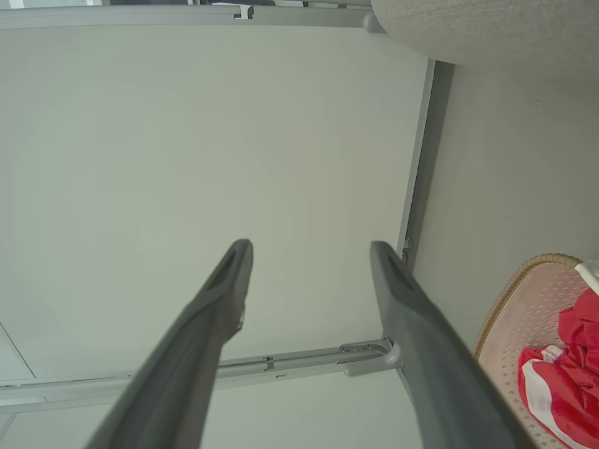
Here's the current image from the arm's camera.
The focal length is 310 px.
Depth difference? pixel (313, 308) vs. pixel (160, 243). Answer in a sentence.

That's about 17.0 centimetres.

Along the viewing direction, how far away is pixel (140, 219)? Tell me briefly.

Roughly 76.3 centimetres.

Estimate the distance from the camera to pixel (417, 90). Tell me briefly.

Approximately 70.4 centimetres.

From where this photo was taken, how far away is pixel (83, 106)? Tell me briefly.

About 63.1 centimetres.

Estimate the distance from the camera to pixel (379, 73). Answer in a sentence.

It's 67.7 centimetres away.

I'd like the distance from the camera to pixel (217, 120). Tell me briefly.

Roughly 68.4 centimetres from the viewpoint.

Estimate how far pixel (313, 308) lies from pixel (417, 90) in the physical scene. Tell me briefly.

Estimated: 67.6 centimetres.

